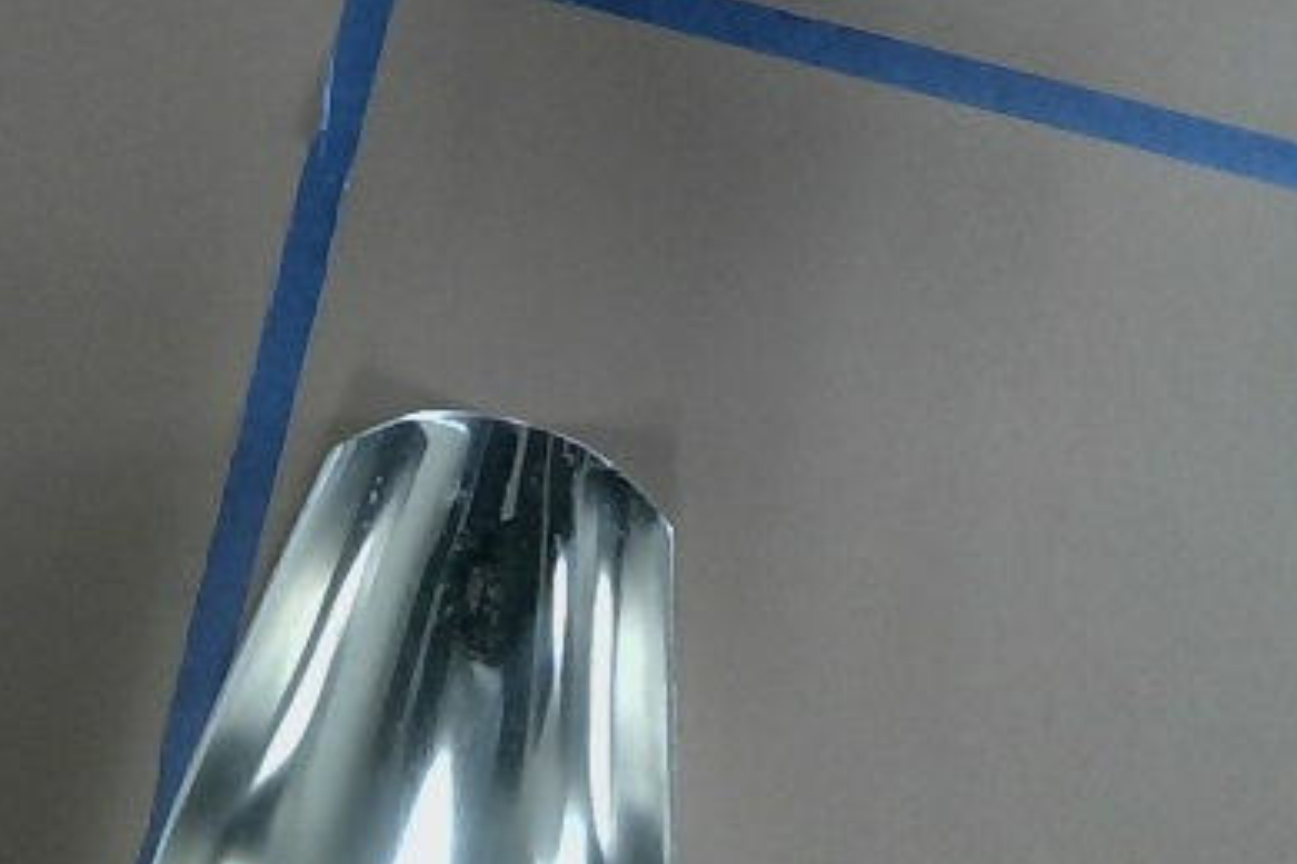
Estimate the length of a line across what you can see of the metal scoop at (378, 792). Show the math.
True size ≈ 9.6 cm
Endpoints: (183, 790), (669, 795)
Size in pixels = √((669 - 183)² + (795 - 790)²) = 486 px
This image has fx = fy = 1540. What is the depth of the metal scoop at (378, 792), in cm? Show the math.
Distance = focal length · true size / size in pixels = 1540 · 9.6 / 486 = 30.4 cm
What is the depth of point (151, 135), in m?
0.319
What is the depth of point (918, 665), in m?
0.331
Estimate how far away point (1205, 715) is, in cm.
33.5
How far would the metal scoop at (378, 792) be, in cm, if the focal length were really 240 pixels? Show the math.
Distance = focal length · true size / size in pixels = 240 · 9.6 / 486 = 4.7 cm
